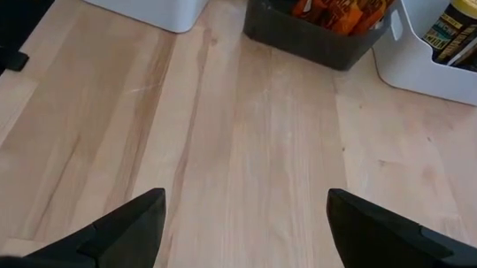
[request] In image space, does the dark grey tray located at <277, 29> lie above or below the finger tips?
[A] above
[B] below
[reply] [A]
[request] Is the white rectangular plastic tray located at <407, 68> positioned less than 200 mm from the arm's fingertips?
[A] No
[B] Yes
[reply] [A]
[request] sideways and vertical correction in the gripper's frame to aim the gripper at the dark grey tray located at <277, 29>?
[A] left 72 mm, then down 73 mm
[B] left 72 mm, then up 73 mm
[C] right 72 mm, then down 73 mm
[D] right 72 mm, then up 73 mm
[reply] [D]
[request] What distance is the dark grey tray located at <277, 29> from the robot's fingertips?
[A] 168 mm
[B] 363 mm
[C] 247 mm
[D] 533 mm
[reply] [B]
